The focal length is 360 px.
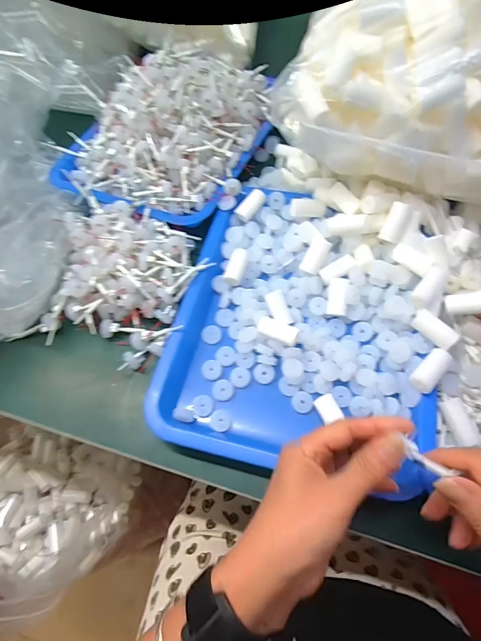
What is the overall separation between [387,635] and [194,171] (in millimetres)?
571

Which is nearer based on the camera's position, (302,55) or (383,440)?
(383,440)

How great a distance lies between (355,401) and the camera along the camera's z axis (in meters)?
0.353

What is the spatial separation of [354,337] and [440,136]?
8.21 inches

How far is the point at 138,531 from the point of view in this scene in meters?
0.736

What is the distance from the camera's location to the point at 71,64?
55.7cm

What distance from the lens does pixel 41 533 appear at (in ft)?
2.074

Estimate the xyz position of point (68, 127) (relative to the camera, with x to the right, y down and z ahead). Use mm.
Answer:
(-295, -331, 621)

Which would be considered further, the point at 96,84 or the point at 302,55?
the point at 96,84

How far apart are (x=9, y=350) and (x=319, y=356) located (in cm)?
35.9

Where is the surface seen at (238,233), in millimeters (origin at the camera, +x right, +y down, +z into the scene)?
(-2, -108, 447)

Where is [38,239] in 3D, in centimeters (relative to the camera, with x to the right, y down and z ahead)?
(-25.4, -10.2, 45.3)

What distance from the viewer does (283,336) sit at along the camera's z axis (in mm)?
360

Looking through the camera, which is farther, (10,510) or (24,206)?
(10,510)

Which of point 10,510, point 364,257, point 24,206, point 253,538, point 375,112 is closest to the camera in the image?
point 253,538

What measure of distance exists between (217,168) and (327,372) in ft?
0.965

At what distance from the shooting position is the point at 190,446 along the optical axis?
0.330 m

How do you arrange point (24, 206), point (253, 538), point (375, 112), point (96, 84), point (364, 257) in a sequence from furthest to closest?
point (96, 84)
point (24, 206)
point (364, 257)
point (375, 112)
point (253, 538)

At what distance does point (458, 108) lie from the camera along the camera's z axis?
1.065ft

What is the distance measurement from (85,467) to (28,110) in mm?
601

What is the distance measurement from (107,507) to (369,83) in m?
0.742

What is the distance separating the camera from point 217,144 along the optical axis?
1.565 ft

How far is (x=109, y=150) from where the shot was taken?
1.543ft
